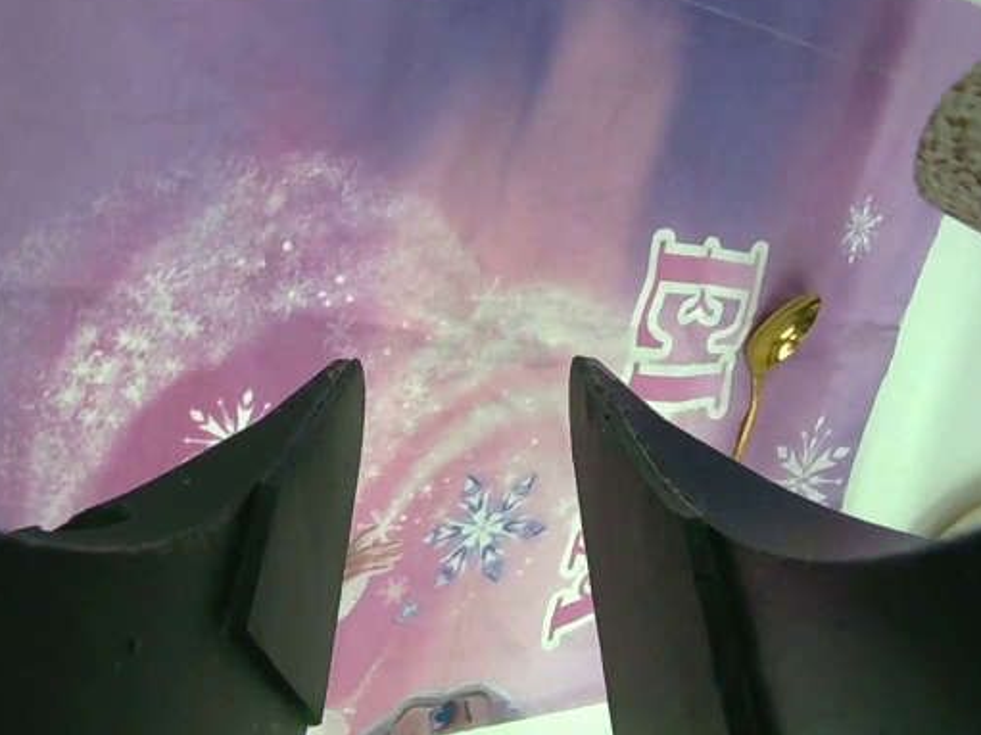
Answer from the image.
Operator: Looking at the image, how far left or right of the fingertips is the gold spoon?
a. left: 163 millimeters
b. right: 163 millimeters
Robot: b
Operator: How far forward along the approach axis does the gold spoon sit relative to the gripper's fingertips?
a. 98 millimeters
b. 145 millimeters
Robot: b
